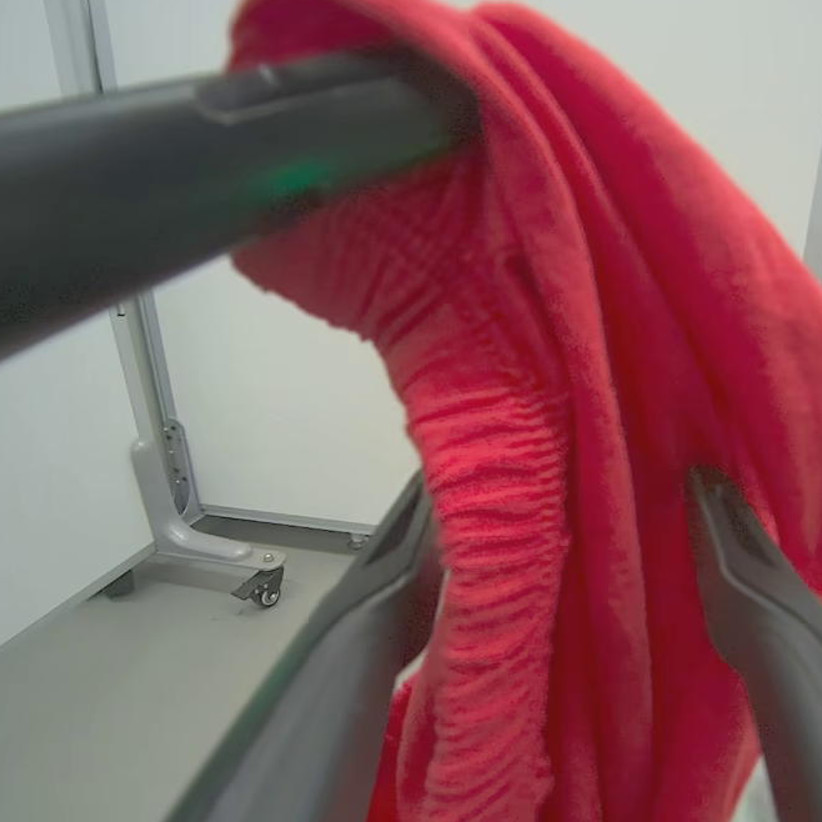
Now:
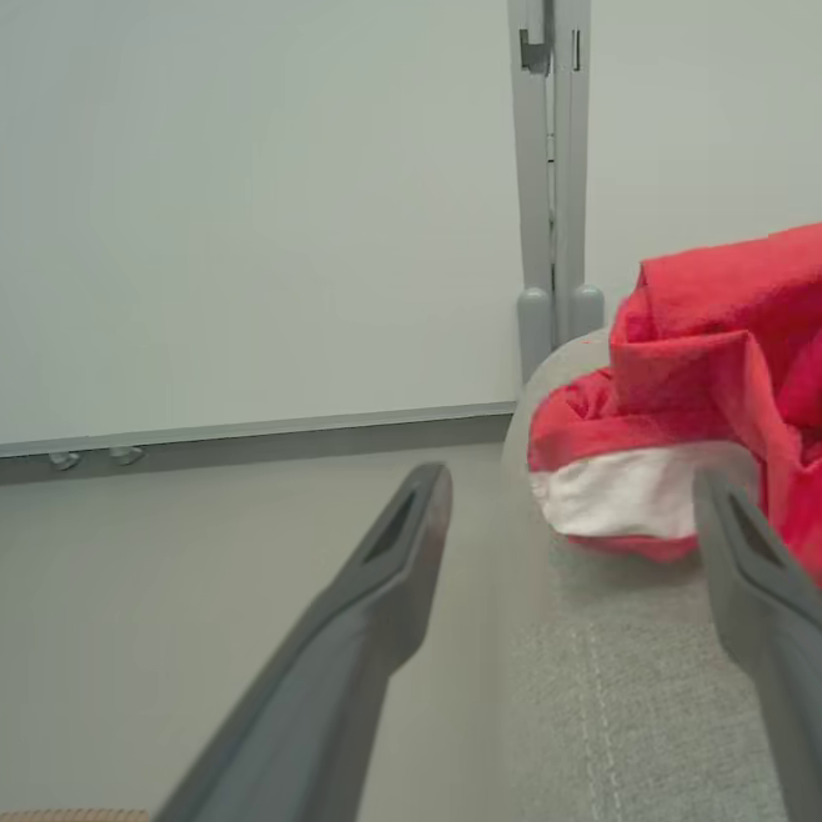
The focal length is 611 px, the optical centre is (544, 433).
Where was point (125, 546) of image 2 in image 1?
hidden
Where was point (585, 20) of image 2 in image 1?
out of view
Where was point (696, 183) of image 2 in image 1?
out of view
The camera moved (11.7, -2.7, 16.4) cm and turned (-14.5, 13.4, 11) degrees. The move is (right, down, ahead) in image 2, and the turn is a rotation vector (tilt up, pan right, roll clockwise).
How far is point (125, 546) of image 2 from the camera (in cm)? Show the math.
Same point in image 1: hidden, so can't triangulate
Depth ≈ 72.9 cm
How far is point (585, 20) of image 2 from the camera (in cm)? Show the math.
Same point in image 1: out of view, so can't triangulate
Depth ≈ 58.2 cm
